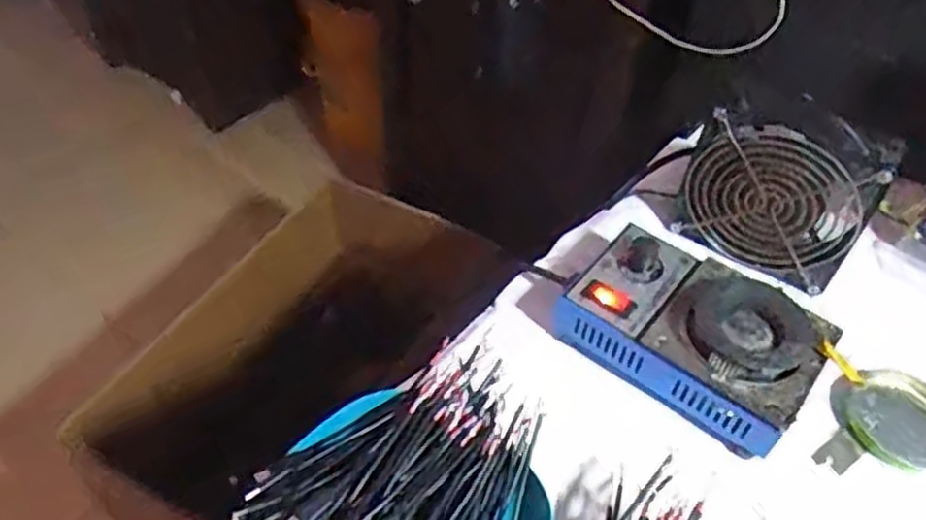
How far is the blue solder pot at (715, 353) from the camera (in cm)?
48.7
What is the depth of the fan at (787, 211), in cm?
52.9
